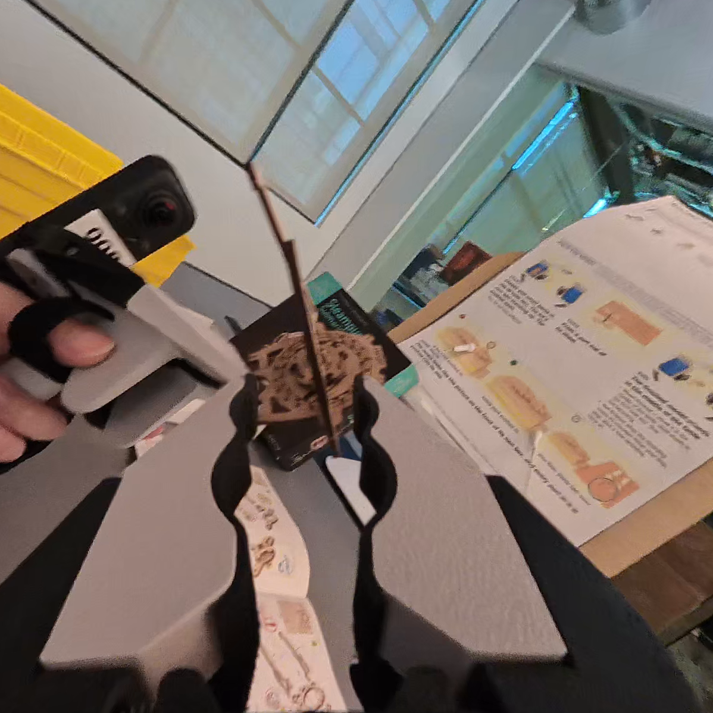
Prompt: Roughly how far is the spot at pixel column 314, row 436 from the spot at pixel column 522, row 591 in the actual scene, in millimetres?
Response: 424 mm

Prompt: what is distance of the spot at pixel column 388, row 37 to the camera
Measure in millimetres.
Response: 3347 mm

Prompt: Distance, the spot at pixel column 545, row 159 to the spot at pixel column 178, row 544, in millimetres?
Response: 5391 mm

